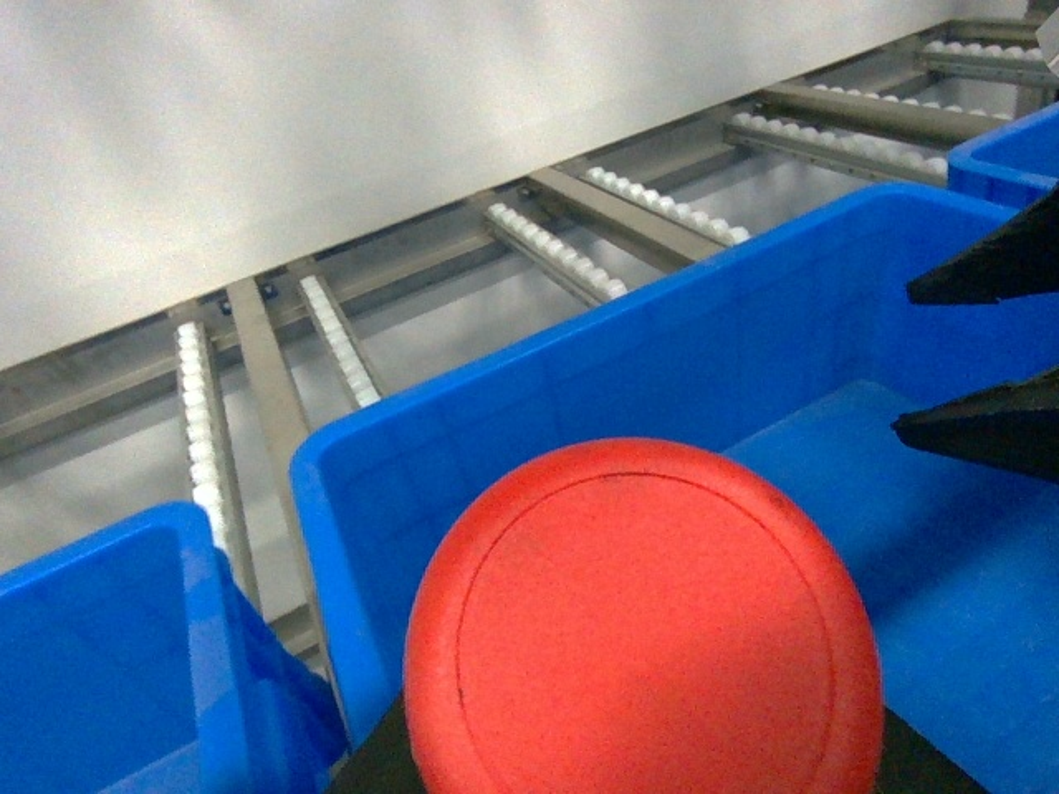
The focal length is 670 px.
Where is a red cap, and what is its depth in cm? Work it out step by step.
Location: (637, 621)
Endpoints: (412, 617), (866, 617)
Size in pixels = 866 - 412 = 454 px
True size ≈ 4.7 cm
Depth = focal length · true size / size in pixels = 670 · 4.7 / 454 = 6.9 cm
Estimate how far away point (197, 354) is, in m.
0.807
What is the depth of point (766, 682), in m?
0.067
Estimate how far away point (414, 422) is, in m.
0.349
